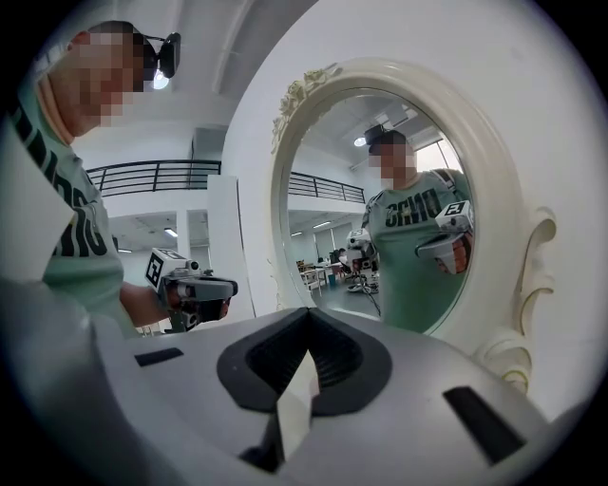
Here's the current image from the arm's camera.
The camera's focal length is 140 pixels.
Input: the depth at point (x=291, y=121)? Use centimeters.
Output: Roughly 32.5 centimeters
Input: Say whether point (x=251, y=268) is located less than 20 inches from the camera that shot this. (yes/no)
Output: No
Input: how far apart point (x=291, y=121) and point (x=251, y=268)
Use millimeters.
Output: Roughly 919 millimeters
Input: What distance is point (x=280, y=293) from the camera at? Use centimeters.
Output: Roughly 47.3 centimeters
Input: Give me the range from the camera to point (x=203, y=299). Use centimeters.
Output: Roughly 19.0 centimeters
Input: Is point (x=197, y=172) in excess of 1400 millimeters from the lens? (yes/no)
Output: Yes
